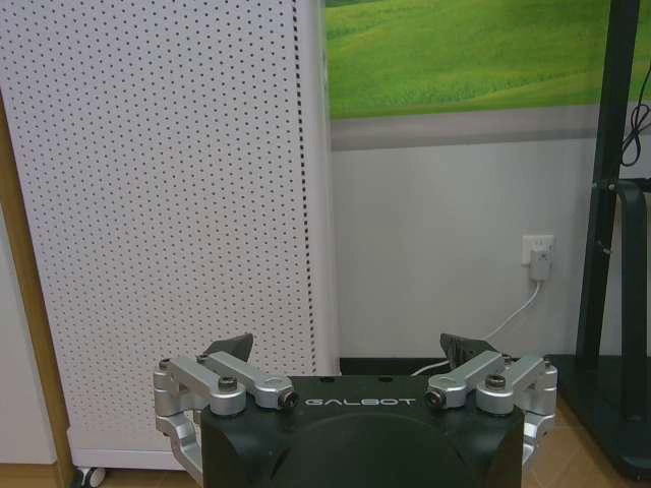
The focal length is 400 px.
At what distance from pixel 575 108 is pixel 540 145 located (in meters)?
0.120

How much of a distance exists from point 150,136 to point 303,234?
0.305m

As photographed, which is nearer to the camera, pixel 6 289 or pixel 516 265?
pixel 6 289

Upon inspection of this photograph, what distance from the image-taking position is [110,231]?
0.712m

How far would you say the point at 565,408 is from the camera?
3.425 feet

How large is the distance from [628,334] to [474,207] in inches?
18.03

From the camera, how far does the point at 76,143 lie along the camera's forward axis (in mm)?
680

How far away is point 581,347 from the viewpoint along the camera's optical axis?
3.437 feet

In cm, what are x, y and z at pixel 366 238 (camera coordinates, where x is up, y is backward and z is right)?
(3.3, -115.2, 10.6)

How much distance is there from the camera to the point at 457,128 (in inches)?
41.76

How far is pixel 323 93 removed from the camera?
73.9cm

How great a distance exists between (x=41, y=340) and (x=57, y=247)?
0.661 ft

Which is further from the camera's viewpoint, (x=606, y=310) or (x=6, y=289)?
(x=606, y=310)

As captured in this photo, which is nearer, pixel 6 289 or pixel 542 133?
pixel 6 289

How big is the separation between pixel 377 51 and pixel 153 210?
71.1 centimetres

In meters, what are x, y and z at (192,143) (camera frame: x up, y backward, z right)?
(0.177, -0.663, -0.228)

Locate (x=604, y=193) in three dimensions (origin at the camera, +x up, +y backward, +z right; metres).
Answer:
(0.132, -0.936, 0.647)

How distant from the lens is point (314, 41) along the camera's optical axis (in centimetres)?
63.8

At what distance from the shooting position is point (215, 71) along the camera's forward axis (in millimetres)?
633

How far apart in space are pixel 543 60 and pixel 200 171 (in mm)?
896

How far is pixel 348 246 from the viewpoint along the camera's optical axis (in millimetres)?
1163
